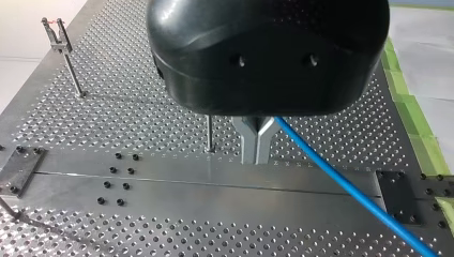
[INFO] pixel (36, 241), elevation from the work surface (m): 0.000
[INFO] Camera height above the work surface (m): 0.452
